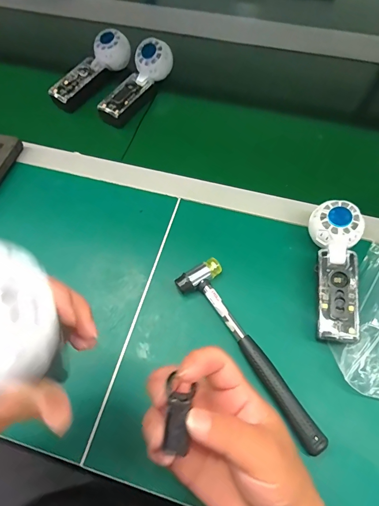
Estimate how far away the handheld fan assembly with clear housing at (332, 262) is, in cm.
40.3
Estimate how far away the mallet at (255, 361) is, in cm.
38.2
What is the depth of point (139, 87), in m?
0.54
